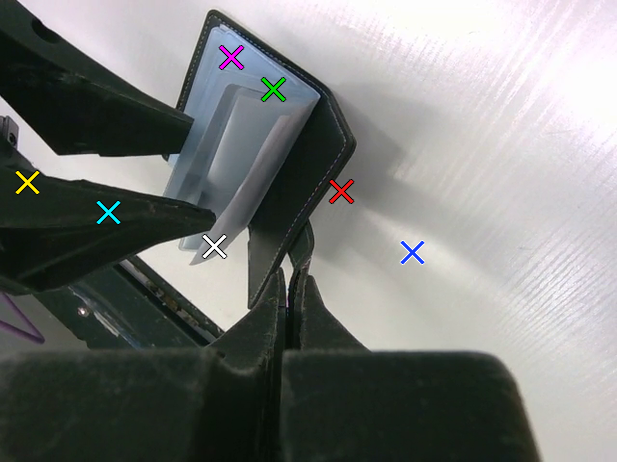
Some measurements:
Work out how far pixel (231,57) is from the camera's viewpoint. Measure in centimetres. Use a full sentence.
The camera sees pixel (231,57) at a depth of 20.5cm.

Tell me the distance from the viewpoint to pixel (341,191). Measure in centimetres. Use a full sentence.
From the viewpoint of this photo, pixel (341,191) is 21.8cm away.

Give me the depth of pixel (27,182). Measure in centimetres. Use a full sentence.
The range from the camera to pixel (27,182) is 11.4cm.

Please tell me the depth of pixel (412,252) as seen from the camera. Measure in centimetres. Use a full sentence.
In camera coordinates, pixel (412,252) has a depth of 21.0cm.

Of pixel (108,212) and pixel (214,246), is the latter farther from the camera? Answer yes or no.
yes

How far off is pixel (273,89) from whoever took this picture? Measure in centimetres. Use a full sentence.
In this image, the depth of pixel (273,89) is roughly 18.7cm.

